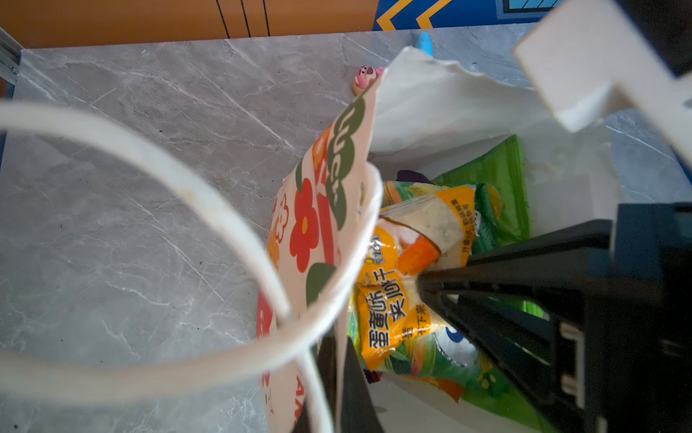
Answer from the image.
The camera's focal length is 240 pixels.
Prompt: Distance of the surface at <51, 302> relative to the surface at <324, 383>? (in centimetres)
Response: Roughly 41.8cm

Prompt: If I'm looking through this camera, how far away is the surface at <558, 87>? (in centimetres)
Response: Roughly 7.1cm

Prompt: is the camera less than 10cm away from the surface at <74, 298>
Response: No

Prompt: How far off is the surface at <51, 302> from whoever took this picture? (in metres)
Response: Roughly 0.296m

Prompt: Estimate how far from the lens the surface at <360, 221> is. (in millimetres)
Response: Roughly 84mm

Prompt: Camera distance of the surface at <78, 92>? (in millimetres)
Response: Roughly 371mm

